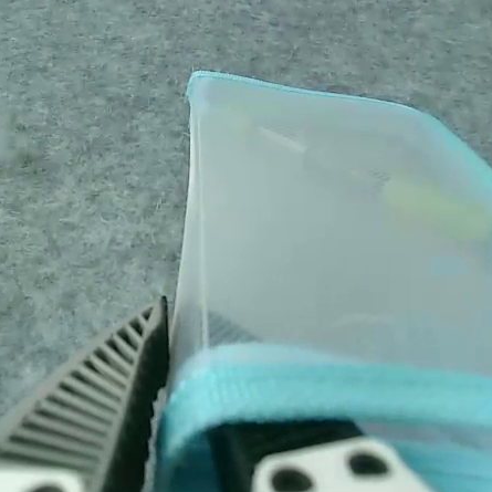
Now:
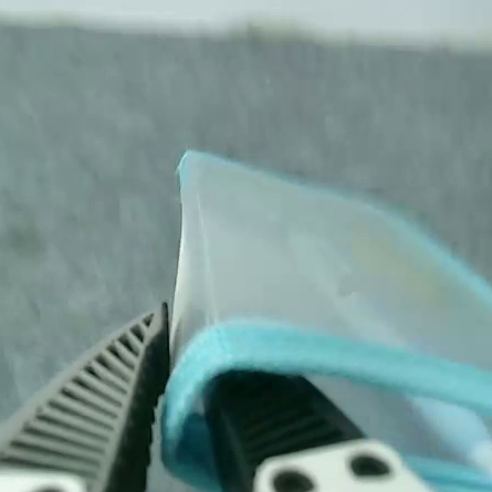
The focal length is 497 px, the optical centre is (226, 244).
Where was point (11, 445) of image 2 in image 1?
on the gripper
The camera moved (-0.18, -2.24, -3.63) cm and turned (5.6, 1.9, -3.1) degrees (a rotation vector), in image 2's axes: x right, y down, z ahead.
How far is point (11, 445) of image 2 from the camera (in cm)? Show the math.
In image 1: it moves with the camera, so can't triangulate
Depth by eye ≈ 8.2 cm
